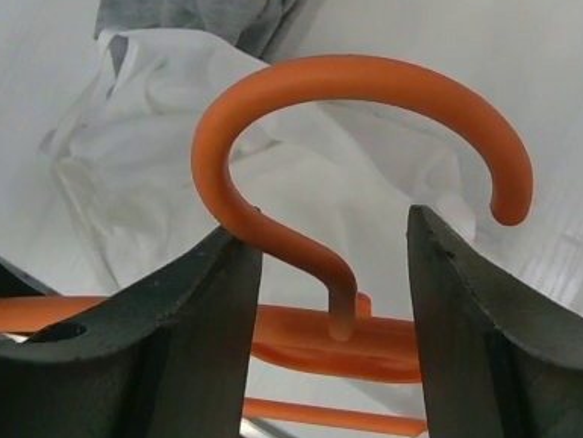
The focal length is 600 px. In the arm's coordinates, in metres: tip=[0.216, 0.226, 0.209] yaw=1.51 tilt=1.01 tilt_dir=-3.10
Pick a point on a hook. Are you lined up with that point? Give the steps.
Hook: at (386, 81)
Spot straight below the gripper: (387, 215)
Error right in the picture ~ 0.019 m
Error up in the picture ~ 0.019 m
Picture right, in the arm's axes = (cos(yaw), sin(yaw)) = (cos(1.51), sin(1.51)) = (0.061, 0.998)
Picture up, in the arm's axes = (-sin(yaw), cos(yaw)) = (-0.998, 0.061)
Move = error right * picture right + error up * picture up = 0.019 * (0.061, 0.998) + 0.019 * (-0.998, 0.061) = (-0.018, 0.020) m
New position = tip + move = (0.216, 0.226) + (-0.018, 0.020) = (0.198, 0.246) m
Distance to move = sqrt((-0.018)**2 + 0.020**2) = 0.027 m
Lined up (within 0.02 m)? 0.027 >= 0.02, so no
